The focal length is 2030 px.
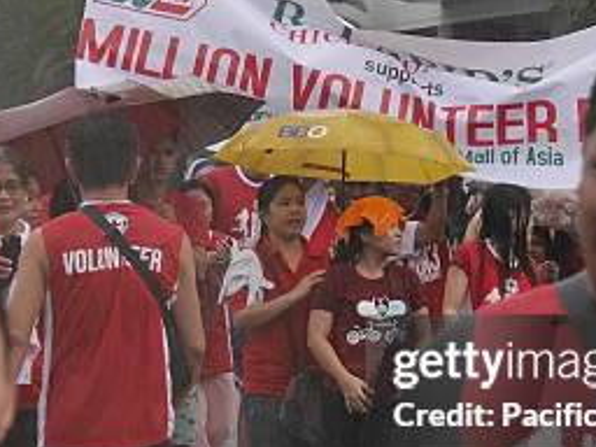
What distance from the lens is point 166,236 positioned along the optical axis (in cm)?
631

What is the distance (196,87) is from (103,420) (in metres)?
2.36

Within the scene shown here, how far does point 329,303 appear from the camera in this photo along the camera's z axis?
7.62 m

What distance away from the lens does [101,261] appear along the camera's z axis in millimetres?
6168

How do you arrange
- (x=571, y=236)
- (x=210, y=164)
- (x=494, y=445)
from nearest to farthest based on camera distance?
(x=494, y=445) < (x=571, y=236) < (x=210, y=164)

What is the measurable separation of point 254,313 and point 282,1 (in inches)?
55.9

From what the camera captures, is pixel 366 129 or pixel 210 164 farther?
pixel 210 164

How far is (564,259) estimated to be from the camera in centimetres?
617

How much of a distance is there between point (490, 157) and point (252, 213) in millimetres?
2903

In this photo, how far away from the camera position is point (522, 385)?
2.54 metres

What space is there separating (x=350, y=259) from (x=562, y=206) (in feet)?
5.44

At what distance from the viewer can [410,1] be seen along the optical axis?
111 feet

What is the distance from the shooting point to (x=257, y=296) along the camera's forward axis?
8248 millimetres

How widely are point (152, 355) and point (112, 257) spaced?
35cm

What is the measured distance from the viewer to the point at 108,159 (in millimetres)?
6193

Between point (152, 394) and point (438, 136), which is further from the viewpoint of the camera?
point (438, 136)

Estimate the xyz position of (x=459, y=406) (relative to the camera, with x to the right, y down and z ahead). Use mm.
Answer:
(205, 232, 2577)

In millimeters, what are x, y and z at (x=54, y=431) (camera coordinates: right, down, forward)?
(-758, 649, 6292)

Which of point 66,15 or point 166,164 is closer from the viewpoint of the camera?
point 166,164

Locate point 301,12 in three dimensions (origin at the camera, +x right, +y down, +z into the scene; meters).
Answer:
(0.01, -0.90, 8.69)

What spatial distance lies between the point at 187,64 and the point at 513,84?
4.55 feet

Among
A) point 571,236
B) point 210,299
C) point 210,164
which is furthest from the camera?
point 210,164

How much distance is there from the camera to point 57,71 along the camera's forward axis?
45051mm
